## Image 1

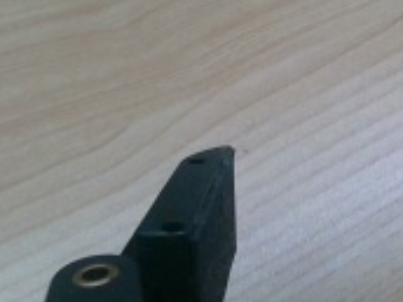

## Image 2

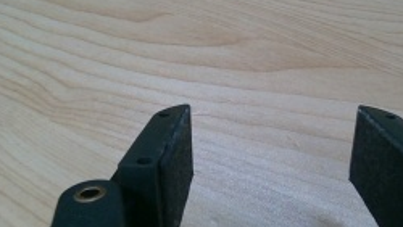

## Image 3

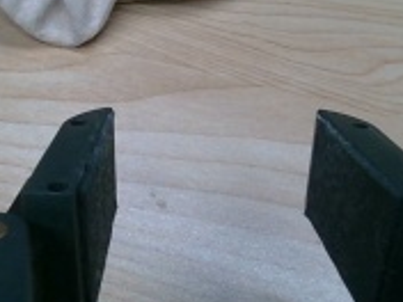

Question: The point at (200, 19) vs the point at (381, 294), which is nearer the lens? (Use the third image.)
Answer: point at (381, 294)

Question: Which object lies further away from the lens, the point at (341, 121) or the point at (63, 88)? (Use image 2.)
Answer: point at (63, 88)

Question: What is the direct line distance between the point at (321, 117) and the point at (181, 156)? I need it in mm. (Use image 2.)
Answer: 77

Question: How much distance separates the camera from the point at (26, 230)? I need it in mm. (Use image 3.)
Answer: 68

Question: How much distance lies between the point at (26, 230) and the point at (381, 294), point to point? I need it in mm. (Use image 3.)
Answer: 54

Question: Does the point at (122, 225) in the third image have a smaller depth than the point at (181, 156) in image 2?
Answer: No

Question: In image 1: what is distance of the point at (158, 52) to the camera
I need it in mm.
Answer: 200

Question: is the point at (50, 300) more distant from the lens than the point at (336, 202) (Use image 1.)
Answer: No

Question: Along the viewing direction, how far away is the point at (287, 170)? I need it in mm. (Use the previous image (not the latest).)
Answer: 129

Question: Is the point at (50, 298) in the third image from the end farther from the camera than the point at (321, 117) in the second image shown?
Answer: No

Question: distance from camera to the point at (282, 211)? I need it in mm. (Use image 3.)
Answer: 146

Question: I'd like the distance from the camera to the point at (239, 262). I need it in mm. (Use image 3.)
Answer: 137

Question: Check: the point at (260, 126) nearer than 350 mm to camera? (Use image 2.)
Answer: Yes

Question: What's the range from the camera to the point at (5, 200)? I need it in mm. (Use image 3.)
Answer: 149

